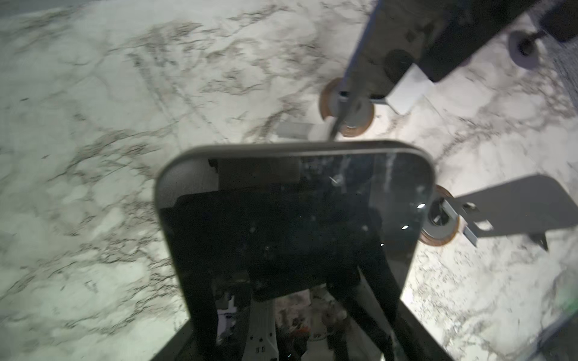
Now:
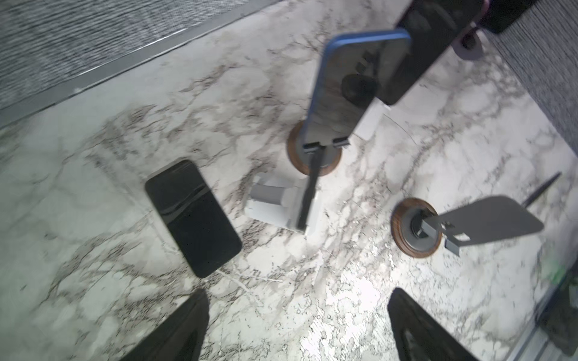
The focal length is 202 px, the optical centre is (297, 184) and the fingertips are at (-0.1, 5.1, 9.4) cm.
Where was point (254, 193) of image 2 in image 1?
[280, 129]
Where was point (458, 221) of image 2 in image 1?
[484, 204]
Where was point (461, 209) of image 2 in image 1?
[491, 189]
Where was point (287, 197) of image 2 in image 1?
[314, 133]
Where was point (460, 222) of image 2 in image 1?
[487, 205]
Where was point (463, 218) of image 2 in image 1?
[492, 199]
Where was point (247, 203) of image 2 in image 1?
[271, 137]
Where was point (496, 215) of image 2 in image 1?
[531, 198]
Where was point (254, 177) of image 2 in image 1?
[283, 115]
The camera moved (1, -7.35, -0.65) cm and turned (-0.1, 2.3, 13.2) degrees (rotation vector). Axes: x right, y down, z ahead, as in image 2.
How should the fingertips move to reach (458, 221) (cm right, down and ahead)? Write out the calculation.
Match in image 1: (484, 204)
Lens distortion: small
With the camera's turn undone = (484, 204) rotated by (0.1, -2.3, -13.2) degrees = (469, 162)
Disparity in y = 162 - 221 = -59 px
Pixels from centre = 162 - 184 = -22 px
Depth = (focal length * move down - pixels from centre * move ahead) / disparity = (202 * (-7.35) - (-22) * (-0.65)) / (-59) = (-1484.7 - 14.3) / (-59) = -1499 / (-59) = 25.4 cm
Right of the camera: about 20.2 cm
Down from the camera: about 4.3 cm
Offset = (right, down, depth) - fingertips = (20.2, 4.3, 25.4) - (-0.1, 5.1, 9.4) = (20.3, -0.8, 16.0) cm
Between the fingers? no
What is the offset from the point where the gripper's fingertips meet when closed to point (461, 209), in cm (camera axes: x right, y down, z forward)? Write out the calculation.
Match in image 1: (491, 189)
Lens distortion: small
With the camera's turn undone = (491, 189) rotated by (0.1, -2.3, -13.2) degrees = (472, 147)
Disparity in y = 147 - 209 = -62 px
Pixels from centre = 147 - 184 = -37 px
Depth = (focal length * move down - pixels from centre * move ahead) / disparity = (202 * (-7.35) - (-37) * (-0.65)) / (-62) = (-1484.7 - 24.05) / (-62) = -1508.75 / (-62) = 24.3 cm
Right of the camera: about 19.7 cm
Down from the camera: about 2.7 cm
Offset = (right, down, depth) - fingertips = (19.7, 2.7, 24.3) - (-0.1, 5.1, 9.4) = (19.8, -2.4, 14.9) cm
Between the fingers? no
